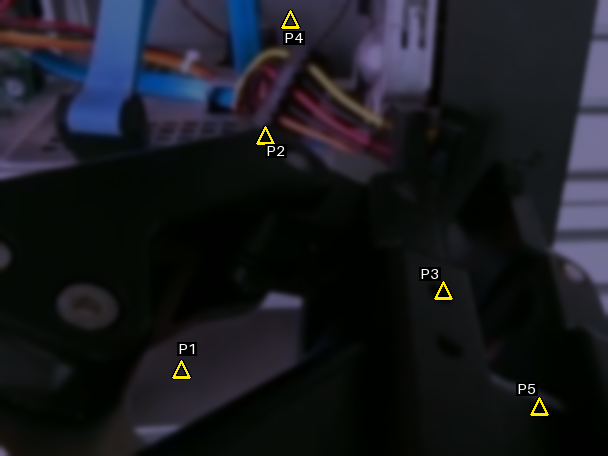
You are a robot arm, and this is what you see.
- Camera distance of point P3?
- ~9.2 centimetres
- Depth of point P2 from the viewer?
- ~11.5 centimetres
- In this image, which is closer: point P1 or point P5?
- point P5
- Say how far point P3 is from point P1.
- ~19.3 centimetres
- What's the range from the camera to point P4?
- ~31.8 centimetres
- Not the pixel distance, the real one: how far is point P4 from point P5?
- ~26.4 centimetres
